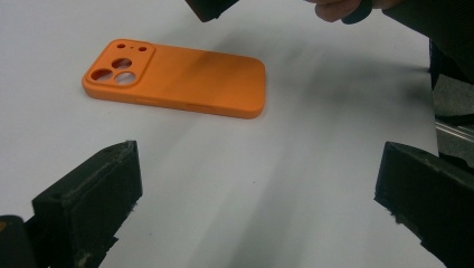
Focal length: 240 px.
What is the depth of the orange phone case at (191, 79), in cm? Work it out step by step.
True size: about 15.0 cm
Opposite edges: (90, 66), (265, 89)
Size in pixels = sqrt((265 - 90)^2 + (89 - 66)^2) = 177 px
Distance = focal length * true size / size in pixels = 240 * 15.0 / 177 = 20.3 cm
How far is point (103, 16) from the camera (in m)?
0.278
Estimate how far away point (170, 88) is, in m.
0.201
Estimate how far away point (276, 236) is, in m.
0.150
